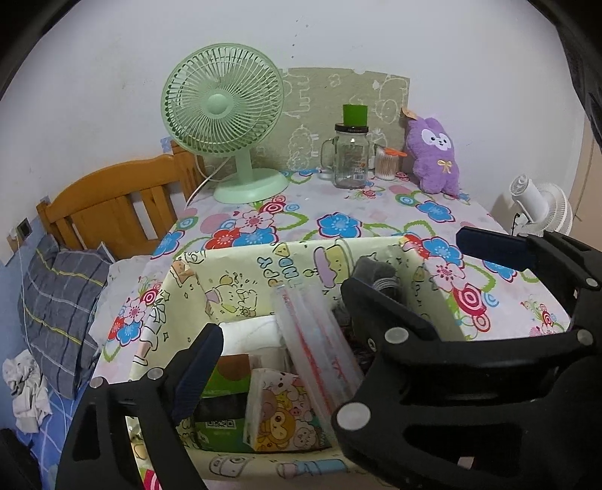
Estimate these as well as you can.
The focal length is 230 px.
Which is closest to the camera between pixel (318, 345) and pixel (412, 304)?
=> pixel (318, 345)
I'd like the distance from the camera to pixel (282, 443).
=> 0.101 meters
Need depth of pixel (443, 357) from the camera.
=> 0.047 meters
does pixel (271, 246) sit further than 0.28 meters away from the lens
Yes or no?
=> no
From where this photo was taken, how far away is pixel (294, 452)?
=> 0.102 meters
